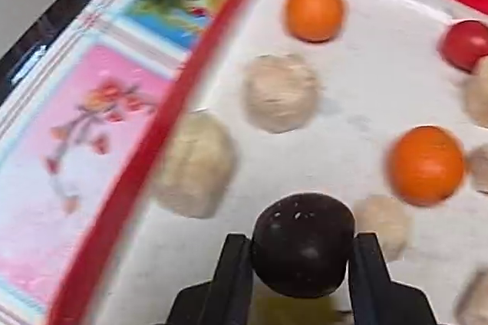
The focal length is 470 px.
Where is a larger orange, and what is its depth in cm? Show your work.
Pixel: (426, 164)
Edges: (389, 184), (462, 148)
Apparent size = sqrt((462 - 389)^2 + (184 - 148)^2) = 81 px
Real size ≈ 3.7 cm
Depth = focal length * real size / apparent size = 470 * 3.7 / 81 = 21.5 cm
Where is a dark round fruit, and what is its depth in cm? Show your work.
Pixel: (303, 247)
Edges: (298, 299), (305, 193)
Apparent size = sqrt((305 - 298)^2 + (299 - 193)^2) = 106 px
Real size ≈ 2.8 cm
Depth = focal length * real size / apparent size = 470 * 2.8 / 106 = 12.4 cm
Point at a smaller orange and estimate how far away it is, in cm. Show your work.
Pixel: (314, 11)
Edges: (282, 13), (345, 13)
Apparent size = 345 - 282 = 63 px
Real size ≈ 3.5 cm
Depth = focal length * real size / apparent size = 470 * 3.5 / 63 = 26.1 cm
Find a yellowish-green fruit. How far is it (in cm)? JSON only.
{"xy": [294, 316], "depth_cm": 16.0}
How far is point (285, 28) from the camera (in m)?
0.269
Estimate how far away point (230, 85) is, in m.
0.236
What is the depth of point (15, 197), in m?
0.173
